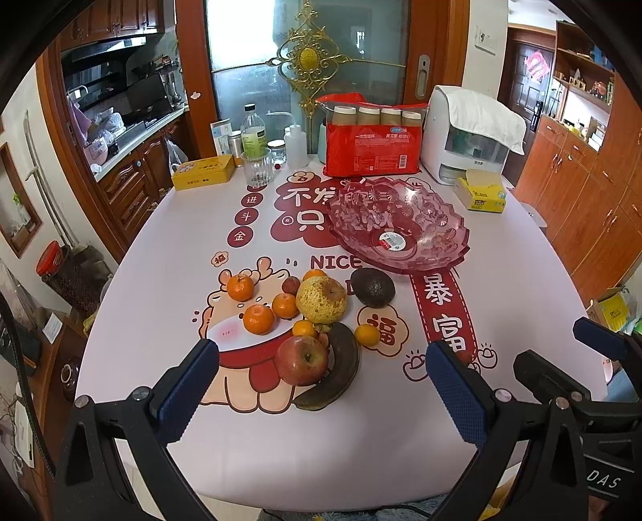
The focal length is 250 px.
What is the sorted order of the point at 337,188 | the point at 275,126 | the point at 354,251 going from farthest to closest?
the point at 275,126 > the point at 337,188 > the point at 354,251

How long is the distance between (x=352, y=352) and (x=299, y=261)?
7.96 inches

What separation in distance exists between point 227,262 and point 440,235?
422 millimetres

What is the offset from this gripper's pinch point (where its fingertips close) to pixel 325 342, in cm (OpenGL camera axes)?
(0.9, -6.8, -21.8)

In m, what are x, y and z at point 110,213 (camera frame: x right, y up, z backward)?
(-1.136, 0.316, -0.955)

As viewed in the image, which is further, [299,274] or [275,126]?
[275,126]

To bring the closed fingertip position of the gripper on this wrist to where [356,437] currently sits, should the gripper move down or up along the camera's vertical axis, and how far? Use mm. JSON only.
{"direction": "down", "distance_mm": 177}

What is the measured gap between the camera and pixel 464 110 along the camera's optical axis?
444 mm

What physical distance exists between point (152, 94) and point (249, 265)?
6.916 ft

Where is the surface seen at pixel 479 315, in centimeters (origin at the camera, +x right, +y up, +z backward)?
(28.5, -7.8, -36.8)

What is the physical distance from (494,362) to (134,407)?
17.49 inches

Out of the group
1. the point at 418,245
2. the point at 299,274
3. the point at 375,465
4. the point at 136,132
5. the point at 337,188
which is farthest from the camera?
the point at 136,132

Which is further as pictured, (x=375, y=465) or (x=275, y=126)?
(x=275, y=126)

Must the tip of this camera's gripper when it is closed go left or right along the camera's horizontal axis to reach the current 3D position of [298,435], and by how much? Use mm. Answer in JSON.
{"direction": "left", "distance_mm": 27}

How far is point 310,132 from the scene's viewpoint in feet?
2.387

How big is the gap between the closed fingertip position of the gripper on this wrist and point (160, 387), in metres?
0.085

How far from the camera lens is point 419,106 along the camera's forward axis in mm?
539

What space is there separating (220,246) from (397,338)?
0.375 m

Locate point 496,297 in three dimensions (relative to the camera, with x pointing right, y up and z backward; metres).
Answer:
(0.347, -0.050, -0.390)

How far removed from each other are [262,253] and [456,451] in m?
0.471

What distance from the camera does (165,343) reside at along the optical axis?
0.337 meters

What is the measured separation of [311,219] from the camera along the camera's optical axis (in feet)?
1.723

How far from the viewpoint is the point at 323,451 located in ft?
0.817

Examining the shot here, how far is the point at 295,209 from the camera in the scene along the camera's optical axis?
0.551m

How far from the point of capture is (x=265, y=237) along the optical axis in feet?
1.608

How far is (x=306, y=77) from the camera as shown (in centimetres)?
57.2

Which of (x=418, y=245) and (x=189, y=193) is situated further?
(x=189, y=193)
